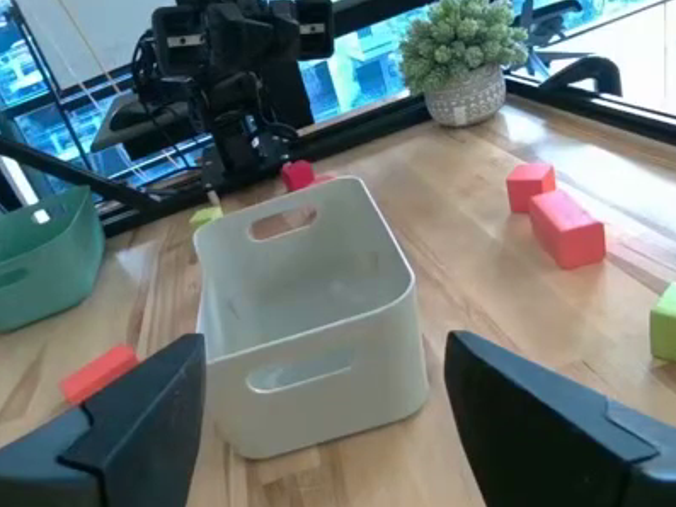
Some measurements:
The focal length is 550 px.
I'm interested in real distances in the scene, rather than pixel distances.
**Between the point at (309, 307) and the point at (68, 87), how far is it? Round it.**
The direct distance between the point at (68, 87) and the point at (309, 307) works out to 326 centimeters.

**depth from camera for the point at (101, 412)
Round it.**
In this image, the depth of the point at (101, 412) is roughly 7 centimeters.

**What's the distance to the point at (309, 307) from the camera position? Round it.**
The point at (309, 307) appears at a camera distance of 44 centimeters.

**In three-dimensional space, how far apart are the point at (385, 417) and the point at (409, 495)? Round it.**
In the real scene, the point at (385, 417) and the point at (409, 495) are separated by 5 centimeters, point to point.

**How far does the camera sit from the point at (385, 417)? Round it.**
The depth of the point at (385, 417) is 31 centimeters.

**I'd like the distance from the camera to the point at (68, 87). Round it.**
The picture puts the point at (68, 87) at a depth of 311 centimeters.

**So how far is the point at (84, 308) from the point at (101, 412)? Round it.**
The distance separating the point at (84, 308) and the point at (101, 412) is roughly 54 centimeters.

